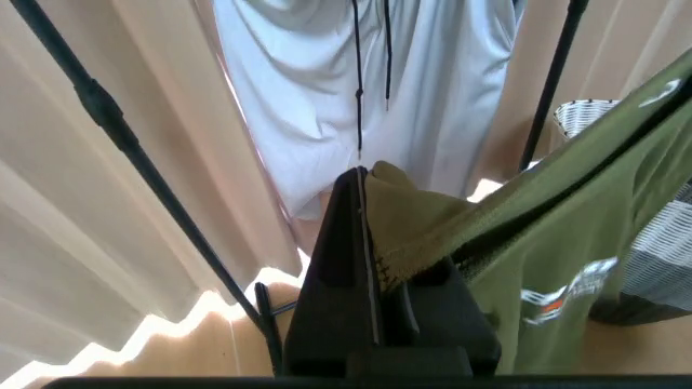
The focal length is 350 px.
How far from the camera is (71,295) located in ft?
2.963

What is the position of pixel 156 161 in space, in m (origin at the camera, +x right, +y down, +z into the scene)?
(-0.369, -0.062, 0.711)

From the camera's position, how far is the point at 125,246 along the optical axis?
2.762 feet

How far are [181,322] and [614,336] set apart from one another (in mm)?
1213

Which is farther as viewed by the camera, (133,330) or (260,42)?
(133,330)

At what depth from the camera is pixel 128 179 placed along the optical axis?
0.765 metres

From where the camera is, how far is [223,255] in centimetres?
97.5

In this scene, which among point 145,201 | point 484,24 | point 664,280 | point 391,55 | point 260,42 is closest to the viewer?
point 484,24

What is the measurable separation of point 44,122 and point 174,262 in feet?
1.589

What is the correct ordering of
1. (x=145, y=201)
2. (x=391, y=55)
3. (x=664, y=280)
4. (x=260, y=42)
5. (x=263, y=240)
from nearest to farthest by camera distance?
1. (x=391, y=55)
2. (x=260, y=42)
3. (x=664, y=280)
4. (x=145, y=201)
5. (x=263, y=240)

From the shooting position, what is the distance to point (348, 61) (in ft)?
1.545

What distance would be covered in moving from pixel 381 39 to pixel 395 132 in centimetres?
12.4

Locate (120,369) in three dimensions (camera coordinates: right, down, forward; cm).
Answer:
(-65.6, 52.8, 105.2)

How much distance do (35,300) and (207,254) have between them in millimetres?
518

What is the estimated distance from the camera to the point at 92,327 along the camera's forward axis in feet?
3.262

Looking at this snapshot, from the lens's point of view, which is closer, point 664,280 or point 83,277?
point 664,280

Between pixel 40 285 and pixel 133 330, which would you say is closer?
pixel 40 285

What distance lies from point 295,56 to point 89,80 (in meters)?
0.259

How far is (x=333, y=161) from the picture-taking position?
2.063 ft

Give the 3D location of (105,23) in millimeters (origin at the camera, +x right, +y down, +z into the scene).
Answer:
(-365, -262, 551)

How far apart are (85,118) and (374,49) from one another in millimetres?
546

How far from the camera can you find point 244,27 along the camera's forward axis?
53.5 cm

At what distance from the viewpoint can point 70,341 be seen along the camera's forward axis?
1011 millimetres
